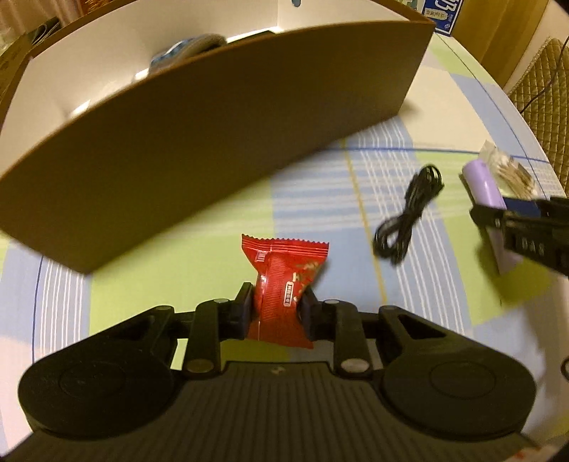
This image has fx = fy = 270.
Given the snack packet at 284,284 and the point at 222,251, return the one closer to the camera. Tell me briefly.
Answer:
The snack packet at 284,284 is the nearer one.
Tell me if the point at 399,151 is nearer to the camera than 9 centimeters.
Answer:
no
How much further away from here is the point at 407,49 than the point at 212,309? Tell me briefly.
Answer:
Depth difference is 6.0 centimeters.
Of the point at 283,167 and the point at 131,265, which is a longer way from the camera? Tell me briefly.
Answer:
The point at 283,167 is deeper.
What's the depth to the point at 222,212? Tell me briefly.
Answer:
19.6 centimeters or so.
